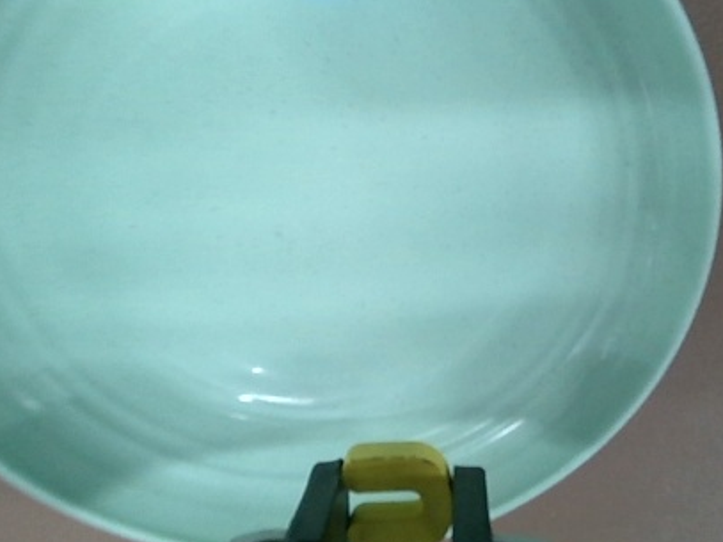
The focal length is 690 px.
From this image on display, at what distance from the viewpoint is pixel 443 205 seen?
179 mm

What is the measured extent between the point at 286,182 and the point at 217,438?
84 millimetres

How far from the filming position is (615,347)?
0.188 m

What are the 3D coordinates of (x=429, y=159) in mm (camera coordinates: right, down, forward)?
(17, -28, 173)

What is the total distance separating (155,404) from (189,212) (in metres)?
0.061

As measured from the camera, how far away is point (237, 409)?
209mm

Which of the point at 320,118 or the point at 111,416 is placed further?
the point at 111,416

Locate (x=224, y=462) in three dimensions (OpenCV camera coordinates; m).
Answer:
(-0.040, 0.058, 0.214)

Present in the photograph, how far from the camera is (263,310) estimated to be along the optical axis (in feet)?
0.636

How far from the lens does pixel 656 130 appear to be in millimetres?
157

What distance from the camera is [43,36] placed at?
157 mm

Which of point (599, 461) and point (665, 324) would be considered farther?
point (599, 461)

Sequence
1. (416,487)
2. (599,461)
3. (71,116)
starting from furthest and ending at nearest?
1. (599,461)
2. (71,116)
3. (416,487)

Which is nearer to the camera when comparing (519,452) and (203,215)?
(203,215)

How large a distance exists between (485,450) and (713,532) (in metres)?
0.110

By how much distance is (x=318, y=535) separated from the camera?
13.1 cm

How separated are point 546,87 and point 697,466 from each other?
15.0 centimetres

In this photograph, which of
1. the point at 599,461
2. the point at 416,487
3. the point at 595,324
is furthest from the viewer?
the point at 599,461

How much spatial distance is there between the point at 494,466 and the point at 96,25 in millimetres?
157

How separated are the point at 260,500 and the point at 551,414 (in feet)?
0.302

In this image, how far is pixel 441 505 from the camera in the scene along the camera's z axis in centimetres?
14.3

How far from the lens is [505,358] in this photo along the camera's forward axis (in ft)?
0.654

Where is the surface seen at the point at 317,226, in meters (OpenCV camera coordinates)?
(-0.011, -0.012, 0.182)
